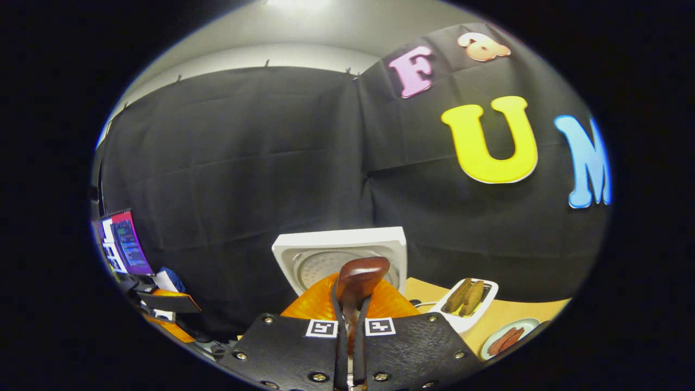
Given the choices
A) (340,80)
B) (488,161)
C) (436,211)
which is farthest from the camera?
(340,80)

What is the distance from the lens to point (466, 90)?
384 mm

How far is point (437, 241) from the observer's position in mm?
508

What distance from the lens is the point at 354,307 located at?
90mm

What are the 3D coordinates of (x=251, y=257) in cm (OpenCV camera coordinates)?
(-40.0, 26.9, 59.9)

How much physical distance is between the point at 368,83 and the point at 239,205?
2.588 ft

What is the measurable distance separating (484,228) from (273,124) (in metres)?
0.90

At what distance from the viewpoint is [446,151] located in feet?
1.56

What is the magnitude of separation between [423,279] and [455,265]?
0.14m

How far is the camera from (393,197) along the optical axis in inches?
23.50

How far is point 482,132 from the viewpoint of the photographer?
383 mm

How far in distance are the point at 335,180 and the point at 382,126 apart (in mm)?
322

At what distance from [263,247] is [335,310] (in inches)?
26.32

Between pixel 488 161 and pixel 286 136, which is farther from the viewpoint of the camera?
pixel 286 136

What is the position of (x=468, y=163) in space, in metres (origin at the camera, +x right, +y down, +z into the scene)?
(0.367, -0.125, 0.432)

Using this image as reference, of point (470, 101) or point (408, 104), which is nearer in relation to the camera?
point (470, 101)

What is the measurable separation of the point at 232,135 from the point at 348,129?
48.6 cm

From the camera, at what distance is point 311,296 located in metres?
0.09

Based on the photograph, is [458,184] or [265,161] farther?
[265,161]

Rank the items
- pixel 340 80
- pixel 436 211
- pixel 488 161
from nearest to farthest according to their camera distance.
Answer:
pixel 488 161 → pixel 436 211 → pixel 340 80

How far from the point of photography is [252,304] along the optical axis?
56.9 cm

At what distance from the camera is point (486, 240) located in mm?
406

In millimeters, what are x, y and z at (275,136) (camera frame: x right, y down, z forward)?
(-305, -299, 633)
